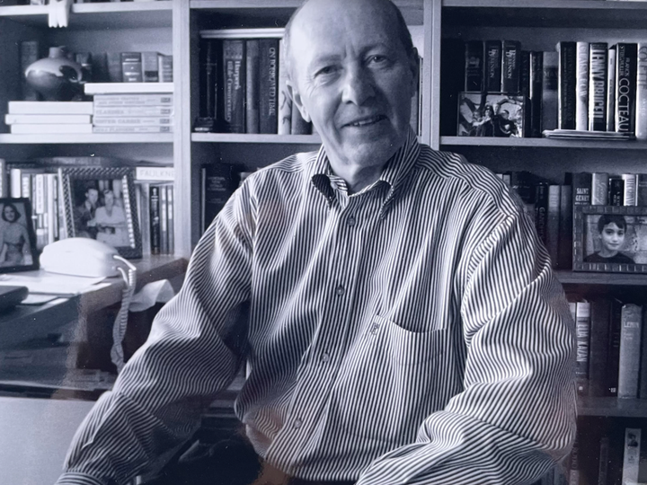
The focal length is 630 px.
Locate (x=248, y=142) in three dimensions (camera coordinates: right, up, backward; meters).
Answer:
(-0.21, 0.28, -1.77)

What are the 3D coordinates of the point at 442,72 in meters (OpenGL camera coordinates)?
(0.31, 0.45, -1.65)

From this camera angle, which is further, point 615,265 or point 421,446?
point 615,265

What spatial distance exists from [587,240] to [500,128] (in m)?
0.37

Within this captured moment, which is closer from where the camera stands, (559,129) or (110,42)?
(559,129)

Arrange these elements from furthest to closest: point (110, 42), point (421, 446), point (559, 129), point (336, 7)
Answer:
point (110, 42) → point (559, 129) → point (336, 7) → point (421, 446)

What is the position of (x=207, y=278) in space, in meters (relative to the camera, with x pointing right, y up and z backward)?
(-0.18, -0.06, -0.97)

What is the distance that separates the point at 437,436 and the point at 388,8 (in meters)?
0.62

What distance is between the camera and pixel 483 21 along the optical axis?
5.71 feet

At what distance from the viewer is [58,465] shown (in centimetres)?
79

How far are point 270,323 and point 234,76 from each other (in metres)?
0.95

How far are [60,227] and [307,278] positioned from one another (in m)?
1.10

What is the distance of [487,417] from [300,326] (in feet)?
1.08

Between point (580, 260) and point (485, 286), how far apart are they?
0.95 metres

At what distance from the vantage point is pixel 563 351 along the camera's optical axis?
76 centimetres

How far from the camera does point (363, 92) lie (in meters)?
0.93

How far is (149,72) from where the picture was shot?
1795 mm

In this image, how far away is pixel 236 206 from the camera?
1023 mm

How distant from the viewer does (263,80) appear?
170 cm

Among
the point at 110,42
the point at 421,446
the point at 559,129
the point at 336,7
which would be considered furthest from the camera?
the point at 110,42

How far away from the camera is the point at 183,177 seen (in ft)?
5.64

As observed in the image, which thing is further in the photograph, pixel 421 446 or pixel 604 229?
pixel 604 229

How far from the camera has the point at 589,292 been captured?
68.0 inches
